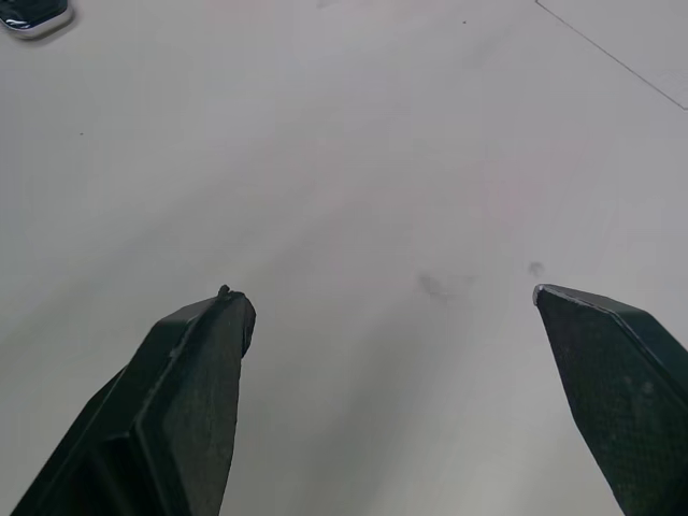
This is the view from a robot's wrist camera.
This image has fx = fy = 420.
closer one? pixel column 51, row 40 / pixel column 181, row 391
Reply in plain English. -> Of pixel column 51, row 40 and pixel column 181, row 391, nearest the camera position is pixel column 181, row 391.
Figure out whether pixel column 611, row 445 or pixel column 540, row 306 is nearer the camera. Reply in plain English. -> Of pixel column 540, row 306 and pixel column 611, row 445, the camera is closer to pixel column 611, row 445.
Looking at this photo, what's the depth of pixel column 625, row 482 in inches? Reply in plain English. -> The distance from the camera to pixel column 625, row 482 is 2.7 in.
Which sits further from the lens, pixel column 213, row 500 or pixel column 63, row 19? Reply in plain English. -> Given pixel column 63, row 19 and pixel column 213, row 500, the farther one from the lens is pixel column 63, row 19.
